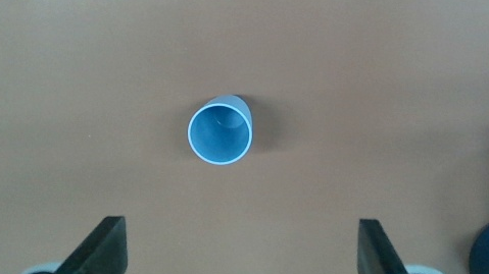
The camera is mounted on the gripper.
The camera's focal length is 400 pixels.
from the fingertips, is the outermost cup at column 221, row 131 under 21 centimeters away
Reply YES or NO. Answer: NO.
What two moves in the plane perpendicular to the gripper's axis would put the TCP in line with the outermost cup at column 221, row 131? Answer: Left: 5.9 centimeters, down: 5.6 centimeters.
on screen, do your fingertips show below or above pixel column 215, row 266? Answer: Above.
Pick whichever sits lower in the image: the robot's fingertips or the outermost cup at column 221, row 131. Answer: The robot's fingertips.
